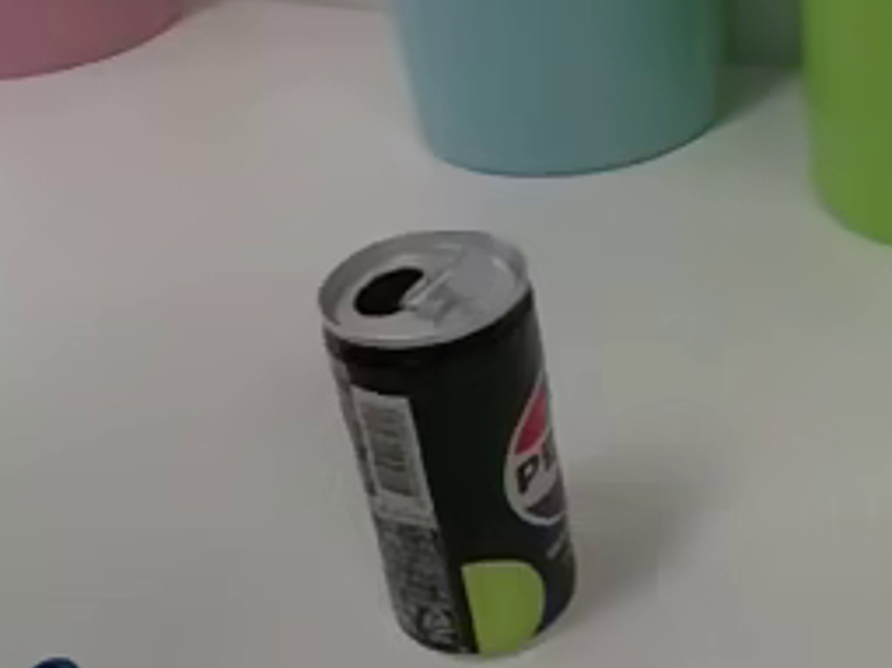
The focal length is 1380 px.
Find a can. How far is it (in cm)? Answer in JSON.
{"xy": [442, 375], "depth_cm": 31.9}
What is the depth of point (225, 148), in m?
0.680
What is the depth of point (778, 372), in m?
0.466
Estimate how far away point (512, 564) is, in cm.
35.3
